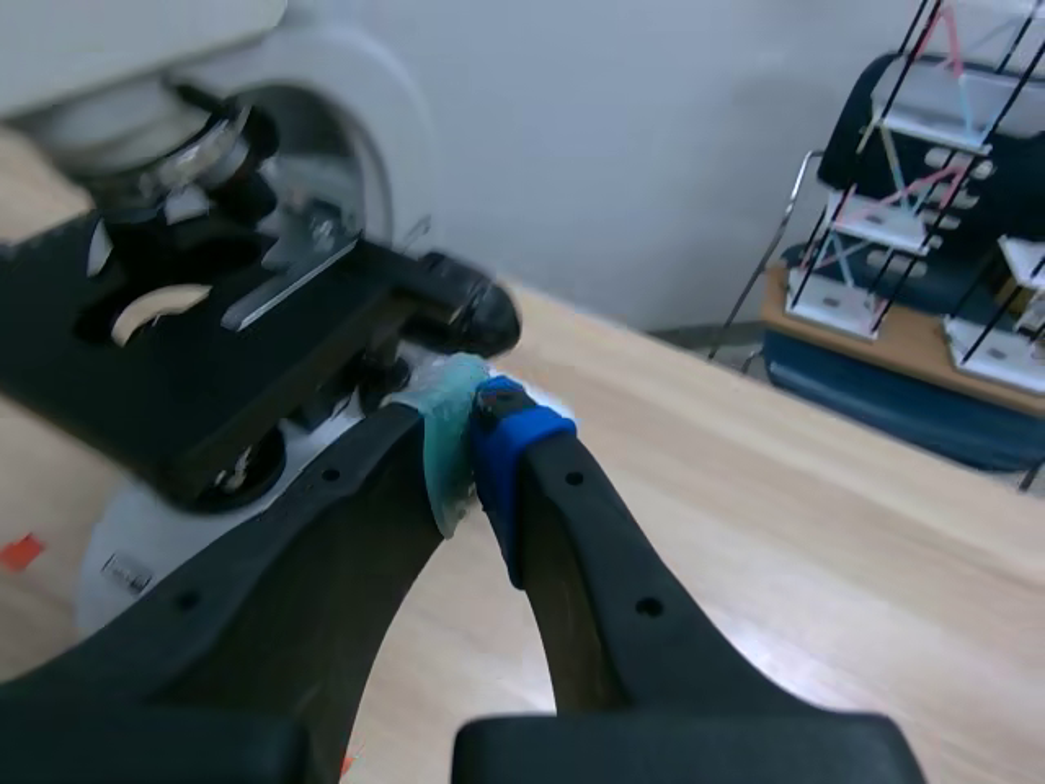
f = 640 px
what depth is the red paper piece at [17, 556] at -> About 35.3 centimetres.
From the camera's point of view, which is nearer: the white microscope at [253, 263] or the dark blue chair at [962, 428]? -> The white microscope.
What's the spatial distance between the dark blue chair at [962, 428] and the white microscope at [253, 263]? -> About 114.7 centimetres.
